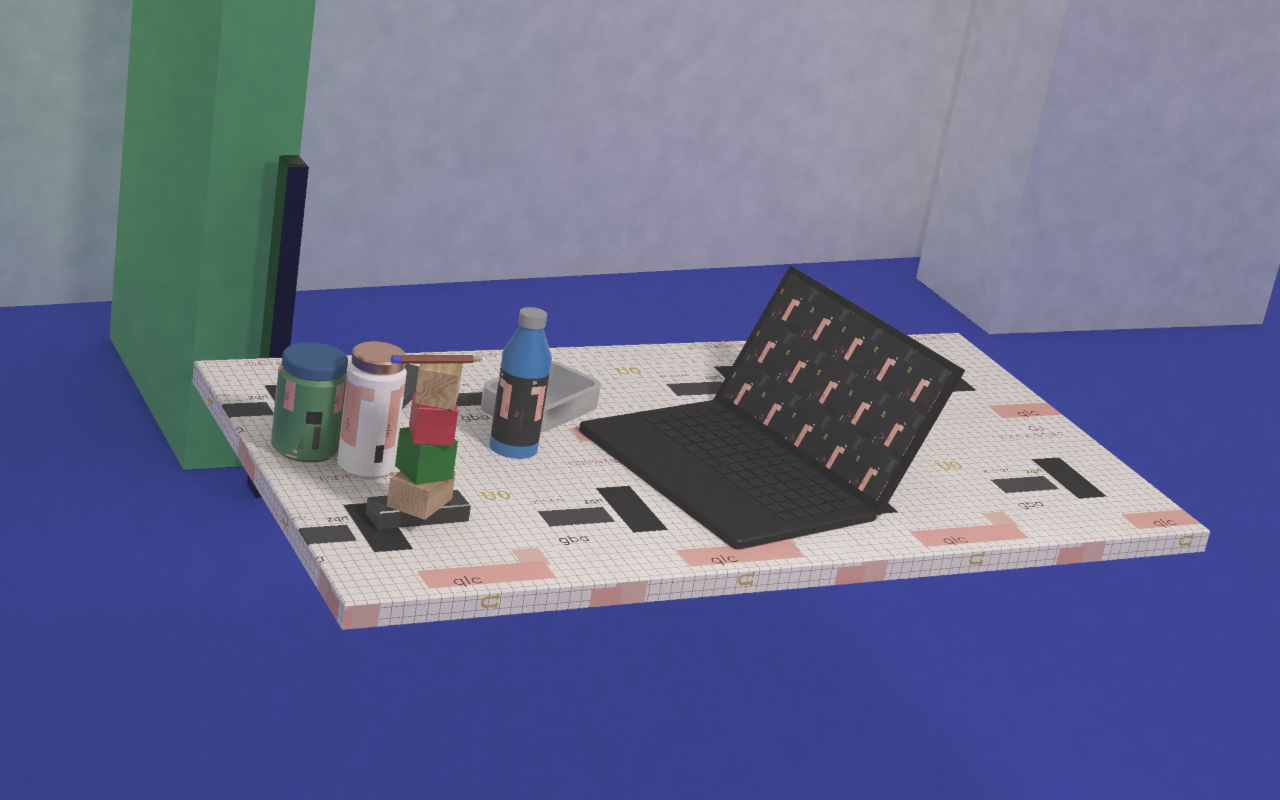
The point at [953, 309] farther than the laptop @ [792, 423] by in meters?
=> The additional distance from the camera to the point at [953, 309], beyond the laptop @ [792, 423], is 3.00m.
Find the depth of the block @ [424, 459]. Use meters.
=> Relative to the camera, the block @ [424, 459] sits at a depth of 2.35m.
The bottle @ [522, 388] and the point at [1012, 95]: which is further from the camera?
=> Out of the bottle @ [522, 388] and the point at [1012, 95], the one further from the camera is the point at [1012, 95].
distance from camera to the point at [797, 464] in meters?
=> From the lens, the point at [797, 464] is about 2.64m away.
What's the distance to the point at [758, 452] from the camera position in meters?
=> The depth of the point at [758, 452] is 2.65m.
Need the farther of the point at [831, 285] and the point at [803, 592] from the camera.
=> Looking at the point at [831, 285] and the point at [803, 592], the one further back is the point at [831, 285].
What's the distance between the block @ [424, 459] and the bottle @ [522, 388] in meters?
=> The vector from the block @ [424, 459] to the bottle @ [522, 388] has a length of 0.22m.
